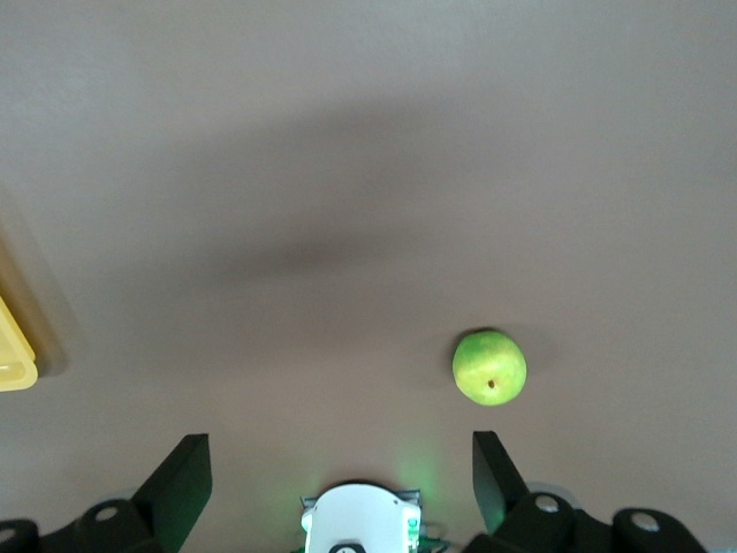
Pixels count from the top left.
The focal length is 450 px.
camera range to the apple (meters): 0.489
